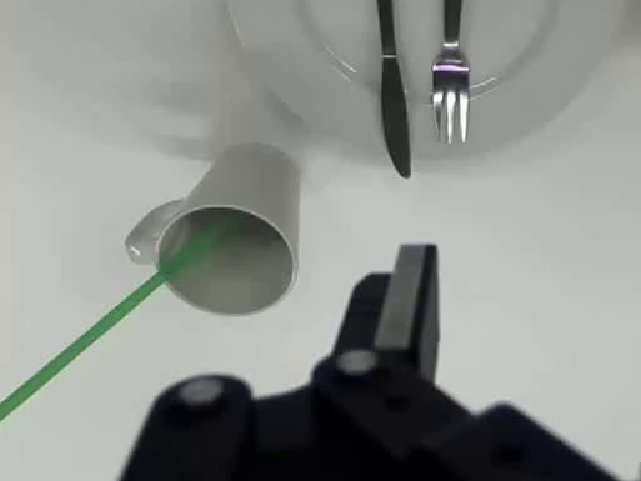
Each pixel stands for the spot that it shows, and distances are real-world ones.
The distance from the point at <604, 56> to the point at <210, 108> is 0.278 m.
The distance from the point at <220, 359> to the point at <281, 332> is 0.060 m.
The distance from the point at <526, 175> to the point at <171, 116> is 0.258 m.
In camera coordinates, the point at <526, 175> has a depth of 0.622 m.
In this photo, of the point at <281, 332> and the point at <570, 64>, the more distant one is the point at <281, 332>.
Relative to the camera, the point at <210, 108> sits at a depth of 0.625 m.
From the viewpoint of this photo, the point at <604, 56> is 0.555 m away.
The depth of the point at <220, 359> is 0.756 m.
